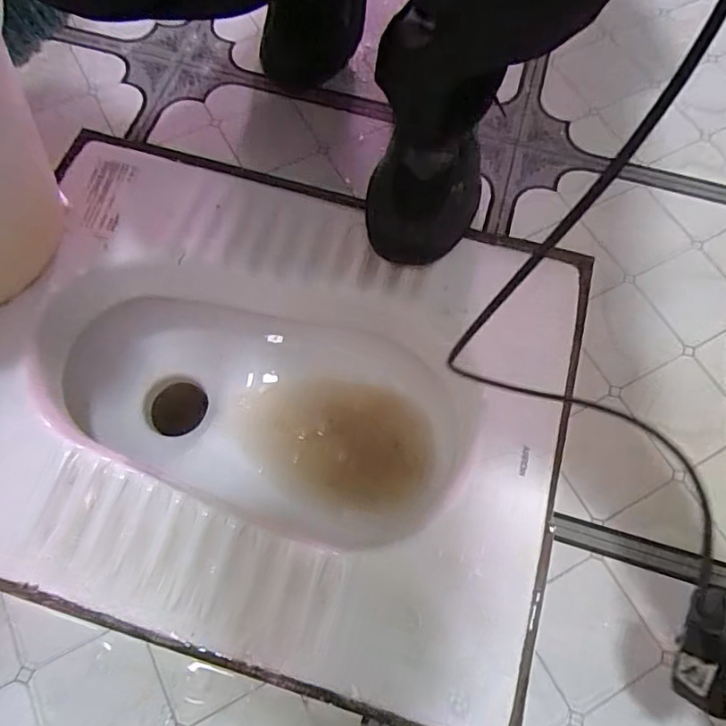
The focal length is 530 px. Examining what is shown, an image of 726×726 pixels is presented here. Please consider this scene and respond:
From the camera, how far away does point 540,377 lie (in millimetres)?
508

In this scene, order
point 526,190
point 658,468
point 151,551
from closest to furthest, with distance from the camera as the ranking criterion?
point 151,551
point 658,468
point 526,190

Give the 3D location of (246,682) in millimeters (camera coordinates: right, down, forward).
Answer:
(-89, 242, 375)

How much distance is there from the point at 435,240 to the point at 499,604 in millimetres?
334

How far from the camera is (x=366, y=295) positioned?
0.54 metres

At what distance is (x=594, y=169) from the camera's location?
59.2 cm

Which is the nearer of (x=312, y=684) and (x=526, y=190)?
(x=312, y=684)

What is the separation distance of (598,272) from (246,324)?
0.39m

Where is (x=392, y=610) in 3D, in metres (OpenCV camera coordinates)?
(0.022, 0.198, 0.407)

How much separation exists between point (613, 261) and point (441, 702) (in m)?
0.44

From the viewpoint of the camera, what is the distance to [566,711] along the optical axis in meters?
0.38

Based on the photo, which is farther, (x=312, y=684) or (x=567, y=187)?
(x=567, y=187)

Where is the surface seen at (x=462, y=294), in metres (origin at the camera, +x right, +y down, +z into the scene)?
(0.096, -0.066, 0.539)

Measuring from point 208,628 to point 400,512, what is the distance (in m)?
0.23

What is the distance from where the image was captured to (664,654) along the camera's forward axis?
404mm

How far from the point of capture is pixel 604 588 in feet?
1.39

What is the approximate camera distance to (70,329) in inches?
20.63

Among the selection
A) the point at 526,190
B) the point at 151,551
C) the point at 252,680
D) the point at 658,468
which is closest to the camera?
the point at 252,680

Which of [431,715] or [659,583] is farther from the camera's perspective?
[659,583]

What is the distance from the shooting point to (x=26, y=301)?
0.49 m

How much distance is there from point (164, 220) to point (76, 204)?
0.313 ft

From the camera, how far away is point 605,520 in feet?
1.46

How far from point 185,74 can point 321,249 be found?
287mm
